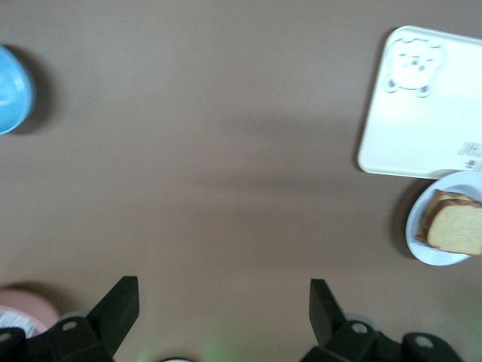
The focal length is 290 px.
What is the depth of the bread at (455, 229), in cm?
60.2
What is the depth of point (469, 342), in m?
0.774
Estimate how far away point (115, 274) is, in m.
0.563
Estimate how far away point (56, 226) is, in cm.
51.8
